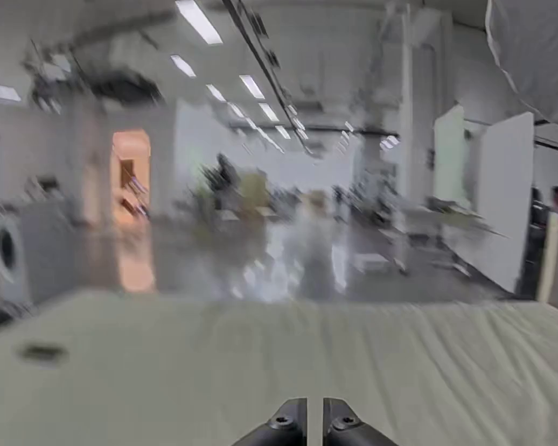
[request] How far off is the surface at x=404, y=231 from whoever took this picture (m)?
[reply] 5.36 m
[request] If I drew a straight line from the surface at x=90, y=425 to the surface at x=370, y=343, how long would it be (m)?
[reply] 0.67 m
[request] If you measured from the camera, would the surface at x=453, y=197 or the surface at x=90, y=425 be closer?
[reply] the surface at x=90, y=425
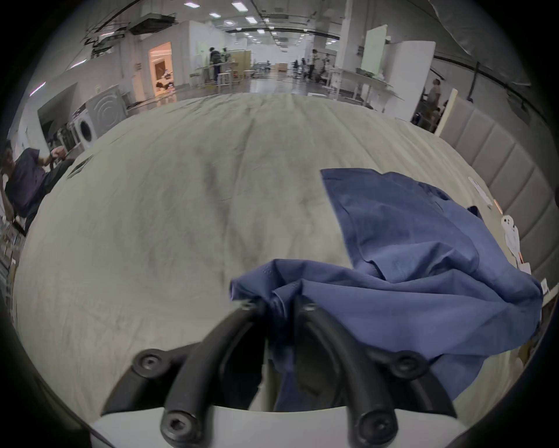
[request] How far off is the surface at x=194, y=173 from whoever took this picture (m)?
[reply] 0.16 m
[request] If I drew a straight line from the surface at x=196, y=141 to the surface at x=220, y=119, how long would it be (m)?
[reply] 0.10 m
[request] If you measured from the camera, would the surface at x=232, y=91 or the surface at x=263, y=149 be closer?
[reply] the surface at x=263, y=149
